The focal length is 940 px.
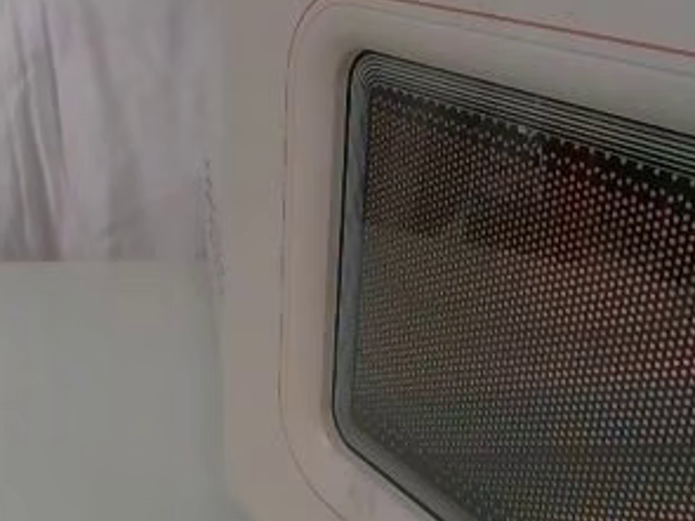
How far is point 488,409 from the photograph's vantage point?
0.243 m

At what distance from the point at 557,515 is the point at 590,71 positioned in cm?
10.9

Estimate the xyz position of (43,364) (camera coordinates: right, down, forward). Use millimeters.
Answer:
(-160, 55, 486)

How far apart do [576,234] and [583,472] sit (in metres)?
0.058

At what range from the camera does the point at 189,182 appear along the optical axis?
0.679 m

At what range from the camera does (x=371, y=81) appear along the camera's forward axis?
0.832ft

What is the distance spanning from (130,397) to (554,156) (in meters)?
0.307

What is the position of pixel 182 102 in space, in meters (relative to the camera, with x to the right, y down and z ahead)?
(-0.117, -0.112, 0.656)

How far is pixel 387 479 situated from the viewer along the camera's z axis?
0.930 feet

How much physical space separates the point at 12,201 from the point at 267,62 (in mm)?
442

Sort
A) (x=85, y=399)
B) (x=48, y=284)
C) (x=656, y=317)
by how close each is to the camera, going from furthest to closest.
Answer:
(x=48, y=284), (x=85, y=399), (x=656, y=317)

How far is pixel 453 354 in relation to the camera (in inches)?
9.85

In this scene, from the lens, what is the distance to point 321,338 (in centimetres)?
29.6

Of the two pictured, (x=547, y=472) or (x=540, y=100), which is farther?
(x=547, y=472)

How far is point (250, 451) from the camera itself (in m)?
0.341

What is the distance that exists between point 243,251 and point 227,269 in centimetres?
1.4

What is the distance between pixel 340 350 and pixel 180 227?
0.420 m

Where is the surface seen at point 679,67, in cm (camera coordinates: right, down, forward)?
(6.0, -3.5, 17.1)

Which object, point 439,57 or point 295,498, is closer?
point 439,57

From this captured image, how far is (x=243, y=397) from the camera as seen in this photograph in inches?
13.24

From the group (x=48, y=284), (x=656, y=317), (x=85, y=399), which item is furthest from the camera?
(x=48, y=284)

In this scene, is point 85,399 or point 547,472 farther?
point 85,399

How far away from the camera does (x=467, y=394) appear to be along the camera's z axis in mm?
249
